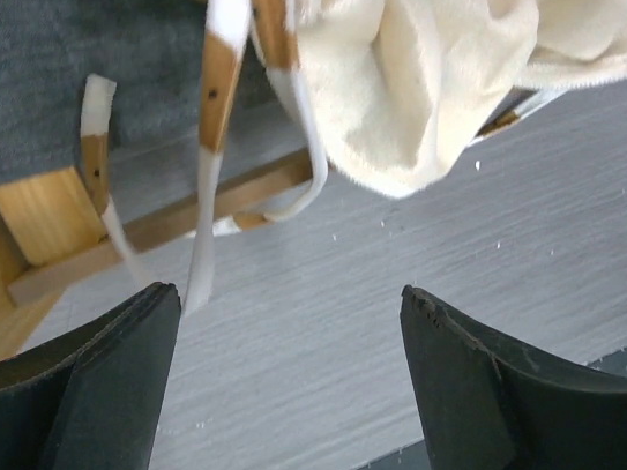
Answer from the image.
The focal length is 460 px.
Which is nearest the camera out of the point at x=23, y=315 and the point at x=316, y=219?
That's the point at x=23, y=315.

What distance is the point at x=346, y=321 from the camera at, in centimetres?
Its depth is about 31.2 centimetres.

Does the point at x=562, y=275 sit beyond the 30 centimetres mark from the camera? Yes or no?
Yes.

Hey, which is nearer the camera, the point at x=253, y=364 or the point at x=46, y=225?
The point at x=46, y=225, it seems.

